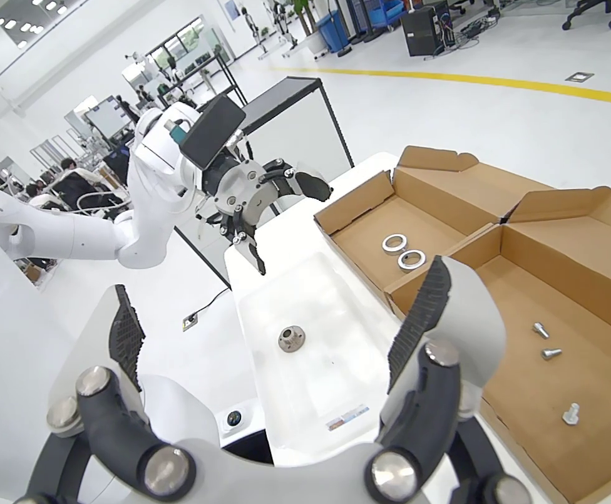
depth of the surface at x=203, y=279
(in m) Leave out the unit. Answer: 2.4
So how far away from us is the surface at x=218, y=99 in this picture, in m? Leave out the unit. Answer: 0.3
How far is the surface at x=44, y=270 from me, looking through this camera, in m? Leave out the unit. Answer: 4.2
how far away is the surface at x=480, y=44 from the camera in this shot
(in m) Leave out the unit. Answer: 3.1
